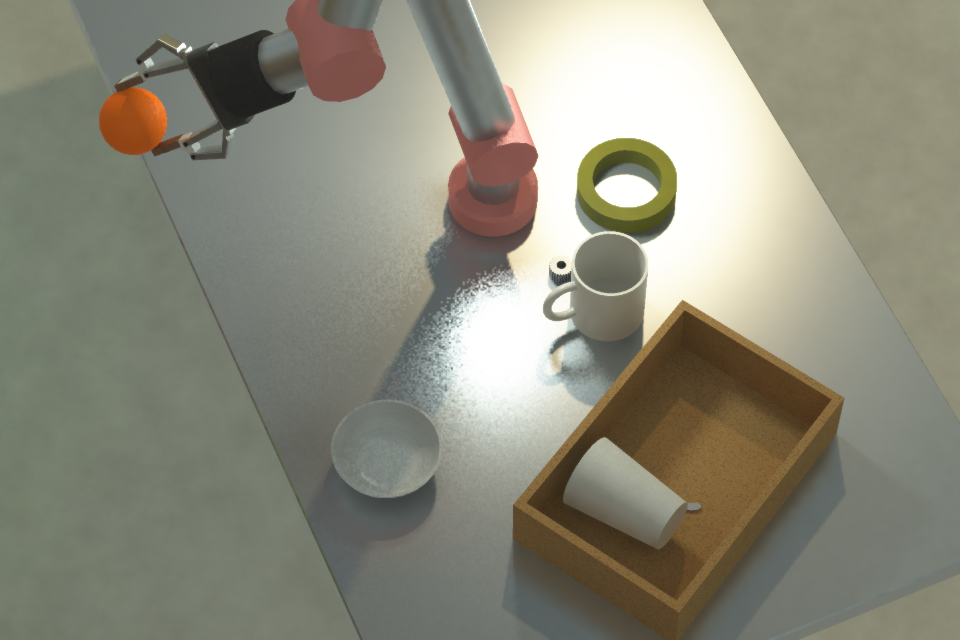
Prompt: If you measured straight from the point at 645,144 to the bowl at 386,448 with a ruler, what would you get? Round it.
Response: 0.5 m

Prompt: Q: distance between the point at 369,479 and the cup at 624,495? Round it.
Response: 0.3 m

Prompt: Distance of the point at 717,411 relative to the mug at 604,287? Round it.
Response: 0.2 m

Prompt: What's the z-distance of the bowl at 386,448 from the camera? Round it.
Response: 2.8 m

